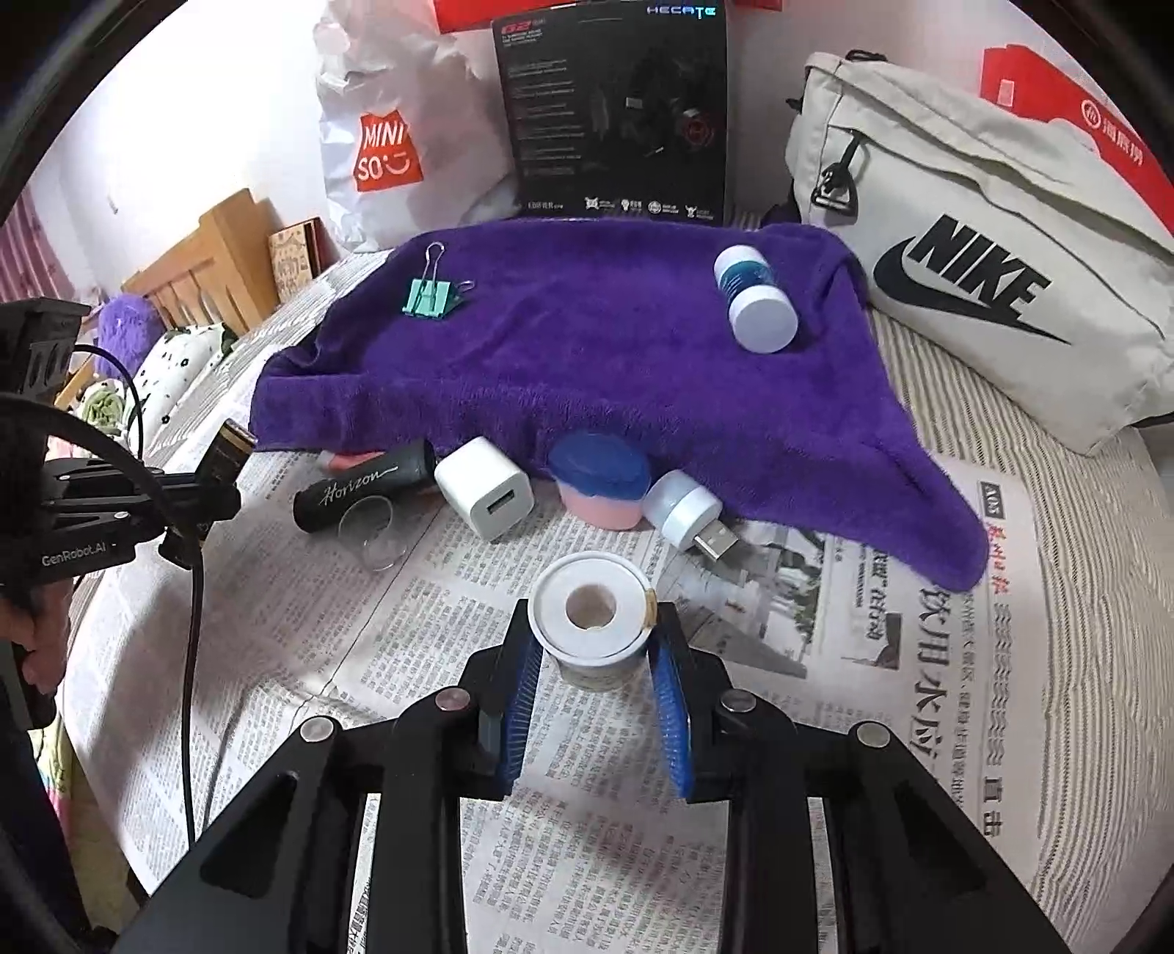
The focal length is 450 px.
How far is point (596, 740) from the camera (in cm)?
12.7
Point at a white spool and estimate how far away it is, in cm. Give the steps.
Pixel: (593, 604)
Edge pixels: (530, 597), (647, 638)
Span in the image = √((647 - 530)² + (638 - 597)²) = 124 px
Actual span ≈ 2.9 cm
Distance from the camera = focal length · actual span / span in the image = 450 · 2.9 / 124 = 10.5 cm
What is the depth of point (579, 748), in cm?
12.6
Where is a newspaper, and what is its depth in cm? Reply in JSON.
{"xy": [588, 859], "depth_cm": 10.2}
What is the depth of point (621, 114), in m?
0.29
